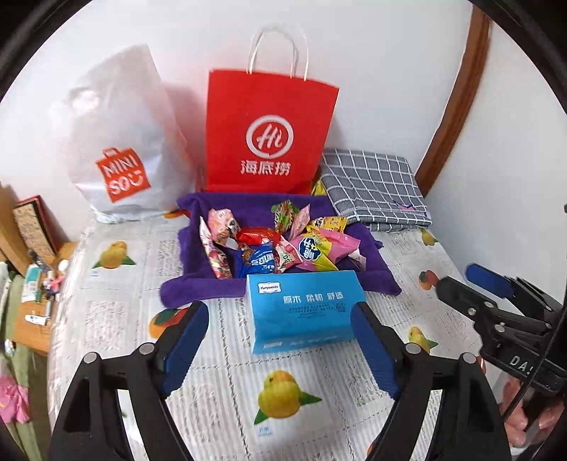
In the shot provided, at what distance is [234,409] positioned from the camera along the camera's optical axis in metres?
0.200

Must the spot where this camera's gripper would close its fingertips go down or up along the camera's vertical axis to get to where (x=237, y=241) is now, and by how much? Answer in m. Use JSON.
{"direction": "up", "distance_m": 0.043}

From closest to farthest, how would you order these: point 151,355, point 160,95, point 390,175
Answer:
point 151,355 < point 160,95 < point 390,175

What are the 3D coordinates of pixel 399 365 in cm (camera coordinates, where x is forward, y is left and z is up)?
(6.4, -4.6, -4.5)

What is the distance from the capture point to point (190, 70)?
0.975ft

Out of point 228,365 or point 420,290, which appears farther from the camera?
point 420,290

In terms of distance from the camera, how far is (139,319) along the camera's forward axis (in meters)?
0.249

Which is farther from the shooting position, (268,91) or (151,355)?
(268,91)

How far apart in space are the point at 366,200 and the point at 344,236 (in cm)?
15.3

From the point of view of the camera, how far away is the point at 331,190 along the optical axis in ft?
1.484

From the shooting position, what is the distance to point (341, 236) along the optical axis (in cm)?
36.7

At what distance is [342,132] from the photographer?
49.0 centimetres

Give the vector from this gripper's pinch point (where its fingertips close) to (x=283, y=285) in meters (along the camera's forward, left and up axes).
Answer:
(0.135, -0.005, -0.013)

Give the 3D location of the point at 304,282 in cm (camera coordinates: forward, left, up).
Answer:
(27.4, -3.2, -4.6)

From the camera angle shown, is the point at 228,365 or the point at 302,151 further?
the point at 302,151

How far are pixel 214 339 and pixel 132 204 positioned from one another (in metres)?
0.283

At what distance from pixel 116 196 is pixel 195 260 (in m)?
0.204

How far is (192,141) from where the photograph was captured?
1.369ft

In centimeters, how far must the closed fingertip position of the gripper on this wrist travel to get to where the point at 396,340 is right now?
7.4

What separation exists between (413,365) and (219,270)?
0.268m

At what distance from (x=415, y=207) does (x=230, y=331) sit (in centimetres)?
56.3

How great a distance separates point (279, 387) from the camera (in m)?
0.229

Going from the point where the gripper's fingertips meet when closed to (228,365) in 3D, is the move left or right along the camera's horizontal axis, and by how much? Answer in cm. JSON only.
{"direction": "left", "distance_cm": 6.3}

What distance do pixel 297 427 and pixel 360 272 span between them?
24.9 cm

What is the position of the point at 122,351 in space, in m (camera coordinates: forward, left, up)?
(0.210, 0.210, -0.141)

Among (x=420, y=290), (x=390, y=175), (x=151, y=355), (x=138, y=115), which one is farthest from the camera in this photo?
(x=390, y=175)

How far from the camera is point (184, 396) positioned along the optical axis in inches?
7.78
